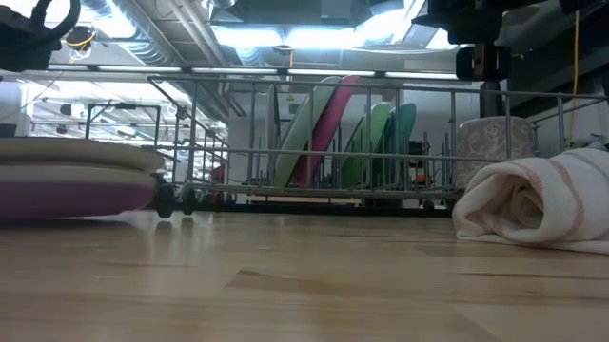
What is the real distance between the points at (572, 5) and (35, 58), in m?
0.513
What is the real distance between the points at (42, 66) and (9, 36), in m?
0.040
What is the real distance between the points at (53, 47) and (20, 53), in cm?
3.6
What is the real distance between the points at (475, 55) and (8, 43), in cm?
39.8
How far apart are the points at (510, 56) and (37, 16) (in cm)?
42.0
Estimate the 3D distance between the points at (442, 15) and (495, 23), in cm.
5.1
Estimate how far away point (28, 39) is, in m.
0.218
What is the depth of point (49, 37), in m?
0.237
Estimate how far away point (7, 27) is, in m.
0.206
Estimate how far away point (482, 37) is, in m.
0.295
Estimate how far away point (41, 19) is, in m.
0.247
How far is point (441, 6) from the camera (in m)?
0.357
